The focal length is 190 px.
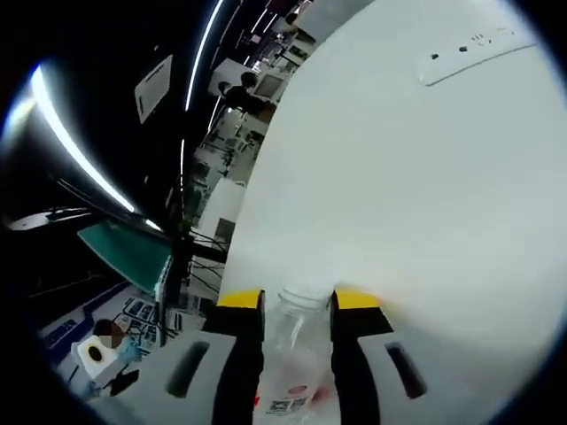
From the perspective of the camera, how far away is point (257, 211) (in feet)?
1.123

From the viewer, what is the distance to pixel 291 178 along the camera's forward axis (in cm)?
26.1

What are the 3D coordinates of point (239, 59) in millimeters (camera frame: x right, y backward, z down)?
(-1431, -3659, -3890)

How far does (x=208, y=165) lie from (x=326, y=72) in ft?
16.735

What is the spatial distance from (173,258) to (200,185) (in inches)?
189.27

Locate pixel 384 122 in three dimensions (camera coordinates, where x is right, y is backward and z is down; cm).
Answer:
(7.9, -13.7, -7.3)

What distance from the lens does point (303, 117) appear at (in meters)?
0.317

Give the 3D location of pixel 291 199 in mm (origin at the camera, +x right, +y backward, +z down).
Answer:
(-2, -237, -9)

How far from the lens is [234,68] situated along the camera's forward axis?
370.7cm

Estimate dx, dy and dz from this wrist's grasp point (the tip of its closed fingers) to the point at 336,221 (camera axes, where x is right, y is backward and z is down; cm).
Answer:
(2.4, -2.5, -4.3)

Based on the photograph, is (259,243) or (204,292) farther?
(204,292)

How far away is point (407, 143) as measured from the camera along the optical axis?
111 mm

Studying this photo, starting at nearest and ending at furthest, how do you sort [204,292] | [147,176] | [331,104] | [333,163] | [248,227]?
[333,163]
[331,104]
[248,227]
[204,292]
[147,176]

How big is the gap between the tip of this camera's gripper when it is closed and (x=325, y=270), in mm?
20

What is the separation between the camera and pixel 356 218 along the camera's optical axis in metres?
0.134

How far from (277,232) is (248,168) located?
4.306 m

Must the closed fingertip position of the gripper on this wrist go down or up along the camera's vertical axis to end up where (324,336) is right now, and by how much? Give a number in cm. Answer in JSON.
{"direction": "down", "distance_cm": 4.0}

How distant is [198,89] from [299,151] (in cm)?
537.4

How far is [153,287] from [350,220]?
435mm

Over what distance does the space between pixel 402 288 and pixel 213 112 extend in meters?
5.445

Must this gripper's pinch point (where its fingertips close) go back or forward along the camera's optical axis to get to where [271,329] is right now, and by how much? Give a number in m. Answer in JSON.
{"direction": "forward", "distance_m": 0.040}

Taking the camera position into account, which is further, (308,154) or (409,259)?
(308,154)

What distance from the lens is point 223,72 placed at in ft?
12.110

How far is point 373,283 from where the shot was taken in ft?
0.329

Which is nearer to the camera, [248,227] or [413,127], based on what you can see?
[413,127]

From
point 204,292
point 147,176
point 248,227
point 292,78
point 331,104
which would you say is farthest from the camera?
point 147,176

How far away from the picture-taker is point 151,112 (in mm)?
2596
